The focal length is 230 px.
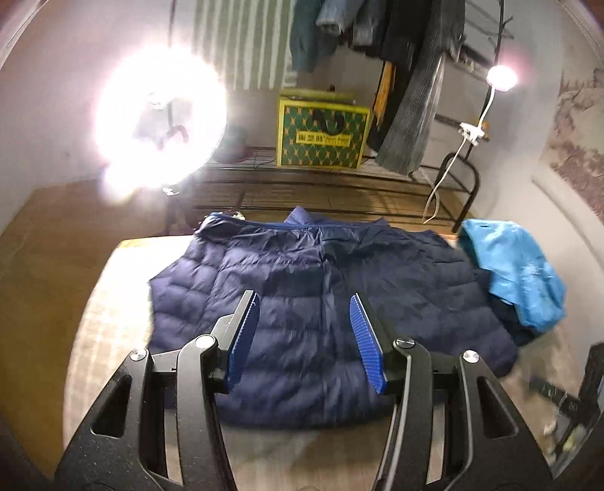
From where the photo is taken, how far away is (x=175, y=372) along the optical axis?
0.06m

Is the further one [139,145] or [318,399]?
[139,145]

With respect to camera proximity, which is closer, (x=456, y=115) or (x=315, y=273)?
(x=315, y=273)

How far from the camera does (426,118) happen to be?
0.64 m

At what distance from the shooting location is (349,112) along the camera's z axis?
0.74m

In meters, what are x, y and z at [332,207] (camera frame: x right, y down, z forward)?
(0.147, -0.158, 1.103)

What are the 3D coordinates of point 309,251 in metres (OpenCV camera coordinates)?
(0.013, 0.019, 0.402)

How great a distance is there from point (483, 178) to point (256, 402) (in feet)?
5.64

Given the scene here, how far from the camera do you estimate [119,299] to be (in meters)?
0.32

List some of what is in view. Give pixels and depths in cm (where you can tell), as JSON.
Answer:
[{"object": "mat", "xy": [113, 301], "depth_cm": 31.0}, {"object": "yellow-green box", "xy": [320, 132], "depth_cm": 77.6}, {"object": "navy jacket", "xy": [324, 301], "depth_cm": 33.4}, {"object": "light blue garment", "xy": [512, 272]}, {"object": "ring light", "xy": [158, 124]}]

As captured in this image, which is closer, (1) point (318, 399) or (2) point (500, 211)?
(1) point (318, 399)

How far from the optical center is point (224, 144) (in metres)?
0.83

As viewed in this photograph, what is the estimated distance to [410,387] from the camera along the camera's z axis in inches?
2.02

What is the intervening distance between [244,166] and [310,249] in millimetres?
617

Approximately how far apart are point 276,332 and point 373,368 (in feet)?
0.79

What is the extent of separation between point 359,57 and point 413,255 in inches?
40.35

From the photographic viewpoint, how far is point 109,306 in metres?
0.30

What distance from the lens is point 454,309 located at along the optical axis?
322 millimetres
